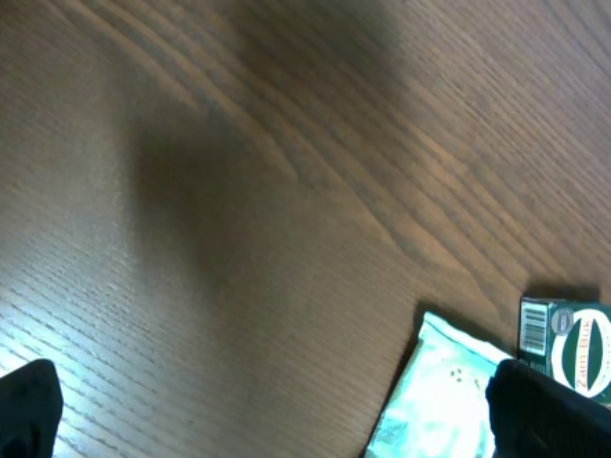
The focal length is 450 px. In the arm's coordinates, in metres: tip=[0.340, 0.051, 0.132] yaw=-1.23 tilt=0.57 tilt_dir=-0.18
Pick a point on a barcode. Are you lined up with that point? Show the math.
Barcode: pixel (532, 332)
Spot straight below the gripper: (183, 299)
Offset right in the image ≈ 0.214 m
Offset up in the image ≈ -0.024 m
Image right, in the arm's axes = (cos(yaw), sin(yaw)) = (cos(-1.23), sin(-1.23)) = (0.334, -0.942)
Image up, in the arm's axes = (-sin(yaw), cos(yaw)) = (0.942, 0.334)
Move = offset right · image right + offset up · image up = 0.214 · (0.334, -0.942) + (-0.024) · (0.942, 0.334) = (0.049, -0.210) m
New position = tip + move = (0.340, 0.051) + (0.049, -0.210) = (0.389, -0.159) m
Length of the move = √(0.049² + (-0.210)²) = 0.216 m
Lined up (within 0.02 m)? 0.216 ≥ 0.02, so no
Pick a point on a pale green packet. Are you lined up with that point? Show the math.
Pale green packet: pixel (434, 436)
Spot straight below the gripper: (183, 299)
Offset right in the image ≈ 0.131 m
Offset up in the image ≈ -0.073 m
Image right, in the arm's axes = (cos(yaw), sin(yaw)) = (cos(-1.23), sin(-1.23)) = (0.334, -0.942)
Image up, in the arm's axes = (-sin(yaw), cos(yaw)) = (0.942, 0.334)
Move = offset right · image right + offset up · image up = 0.131 · (0.334, -0.942) + (-0.073) · (0.942, 0.334) = (-0.025, -0.148) m
New position = tip + move = (0.340, 0.051) + (-0.025, -0.148) = (0.315, -0.097) m
Length of the move = √((-0.025)² + (-0.148)²) = 0.150 m
Lined up (within 0.02 m)? 0.150 ≥ 0.02, so no
